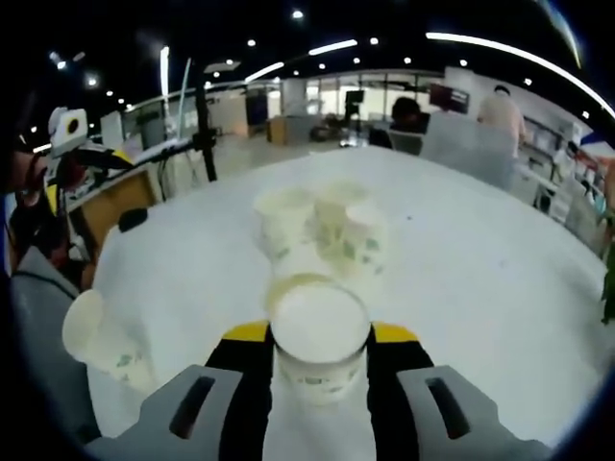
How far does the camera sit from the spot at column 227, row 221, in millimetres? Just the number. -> 362
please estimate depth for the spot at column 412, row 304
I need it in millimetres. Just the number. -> 205
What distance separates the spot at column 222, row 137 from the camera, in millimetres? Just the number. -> 4957
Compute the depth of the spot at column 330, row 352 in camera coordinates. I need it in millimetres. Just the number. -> 83
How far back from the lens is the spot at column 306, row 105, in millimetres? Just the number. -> 4816
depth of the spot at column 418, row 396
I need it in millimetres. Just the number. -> 43
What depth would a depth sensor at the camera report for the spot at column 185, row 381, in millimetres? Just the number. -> 46
